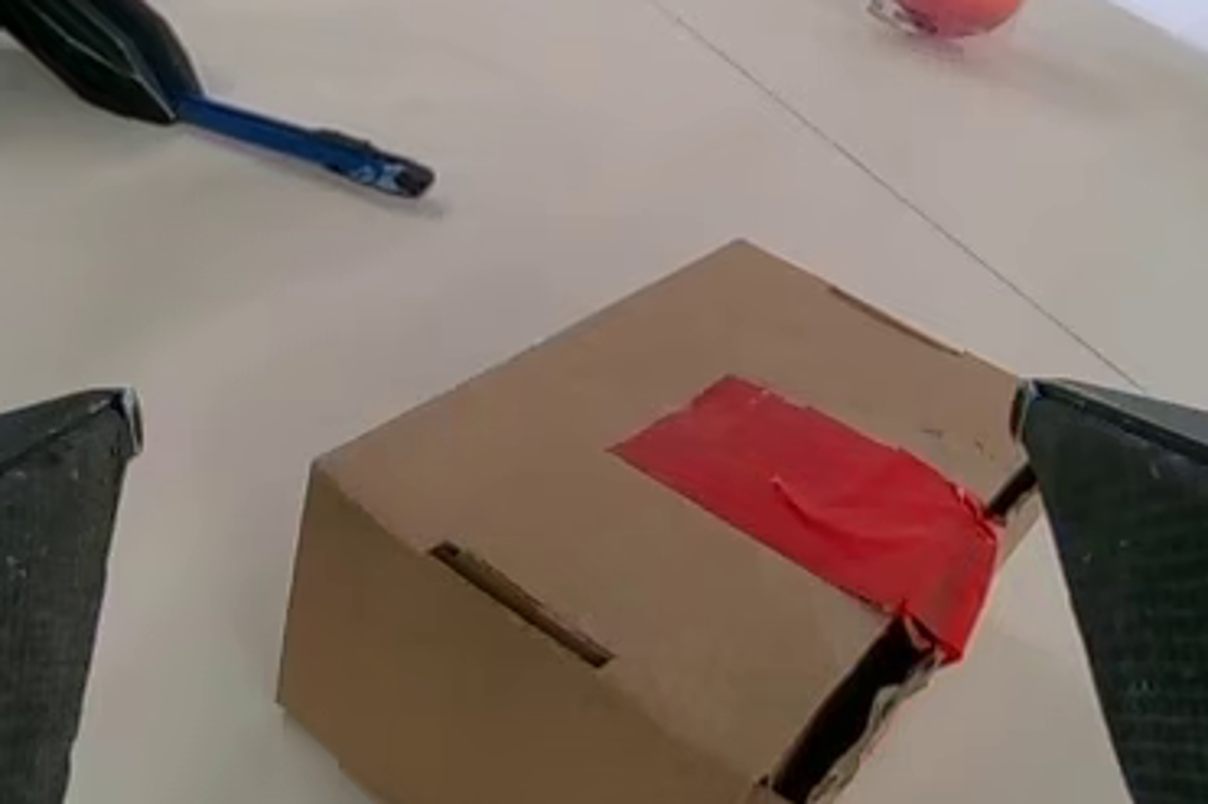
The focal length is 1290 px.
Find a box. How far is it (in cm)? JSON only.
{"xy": [558, 649], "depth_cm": 18.5}
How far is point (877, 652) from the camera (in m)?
0.193
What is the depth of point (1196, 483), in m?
0.079
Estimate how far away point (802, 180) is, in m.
0.511
